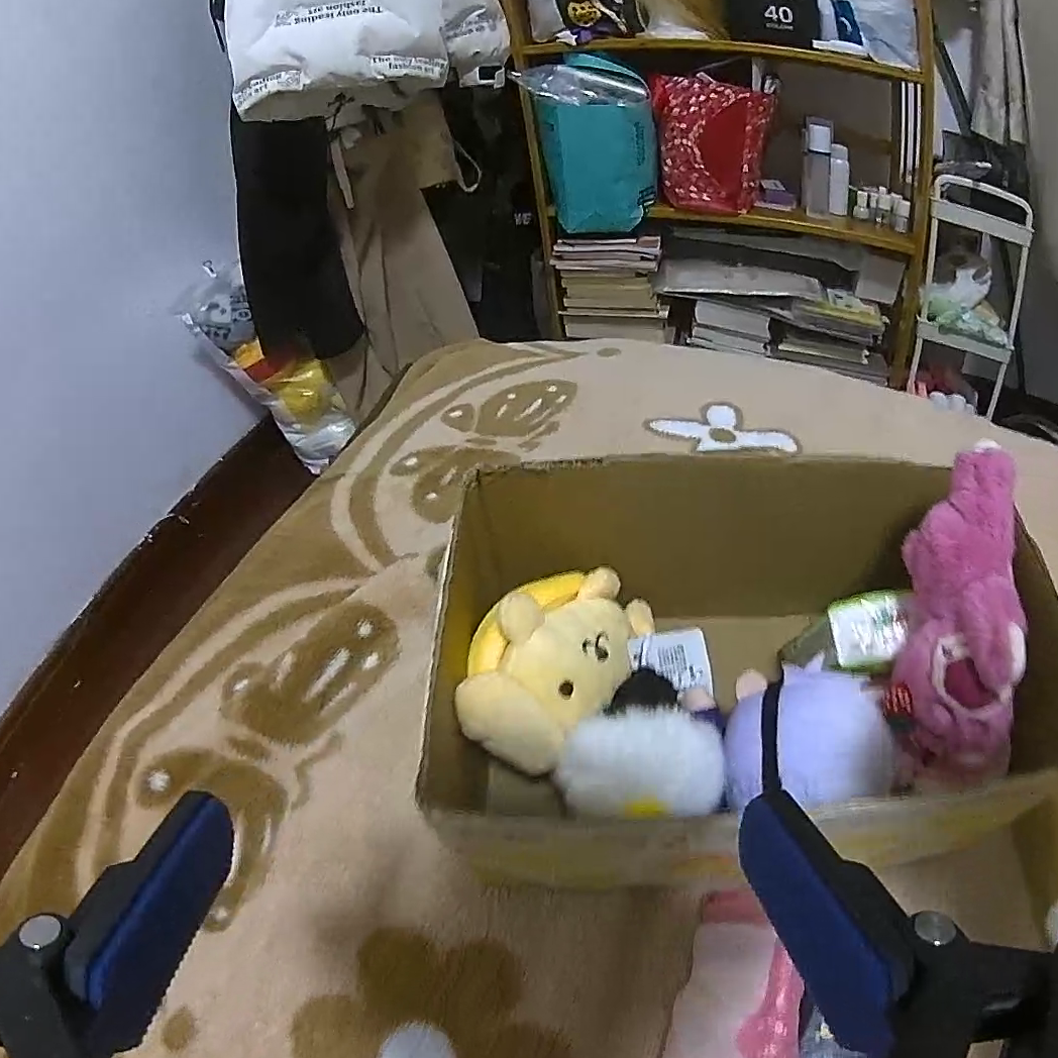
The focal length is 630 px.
Q1. If a cover slid in from the right edge of the image, would the pink plush at (958, 668) be hidden after or before the yellow dog plush at (559, 668)?
A1. before

Q2. For someone standing opposite the camera and facing it, is the pink plush at (958, 668) to their left or right of the yellow dog plush at (559, 668)?
A2. left

Q3. Hooking the cardboard box at (739, 546) and towing it rightward across the picture would take it which way, toward the centre or away from the centre?
A3. away from the centre

